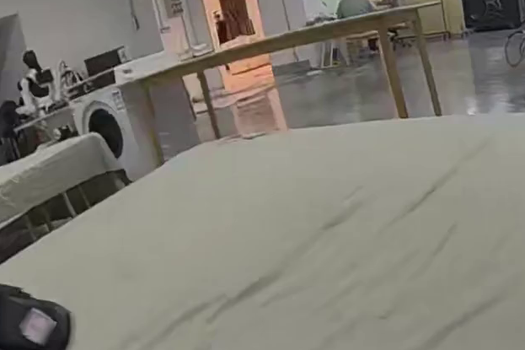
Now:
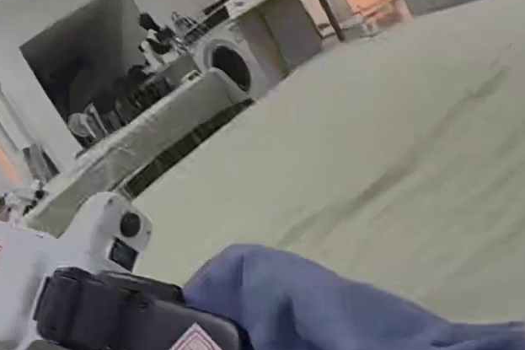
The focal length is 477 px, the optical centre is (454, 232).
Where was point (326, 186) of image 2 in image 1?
[212, 279]
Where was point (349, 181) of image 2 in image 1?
[231, 278]
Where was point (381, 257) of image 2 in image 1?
[258, 337]
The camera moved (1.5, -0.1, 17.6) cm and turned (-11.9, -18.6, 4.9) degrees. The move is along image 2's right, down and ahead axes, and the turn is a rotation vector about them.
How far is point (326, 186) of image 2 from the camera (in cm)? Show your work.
Match in image 1: (212, 279)
Lens distortion: too large to triangulate
Estimated depth ≈ 48.3 cm
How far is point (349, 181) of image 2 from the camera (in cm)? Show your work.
Match in image 1: (231, 278)
Lens distortion: too large to triangulate
Estimated depth ≈ 46.6 cm
